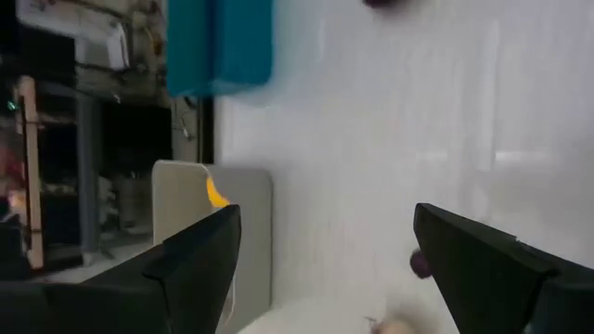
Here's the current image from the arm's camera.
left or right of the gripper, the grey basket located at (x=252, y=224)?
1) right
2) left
2) left
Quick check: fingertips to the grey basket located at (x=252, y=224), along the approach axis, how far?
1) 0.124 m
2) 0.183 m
2) 0.183 m
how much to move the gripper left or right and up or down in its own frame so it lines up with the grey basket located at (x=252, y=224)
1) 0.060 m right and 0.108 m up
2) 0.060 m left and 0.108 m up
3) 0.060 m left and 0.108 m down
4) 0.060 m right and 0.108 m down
3) 0.060 m left and 0.108 m down
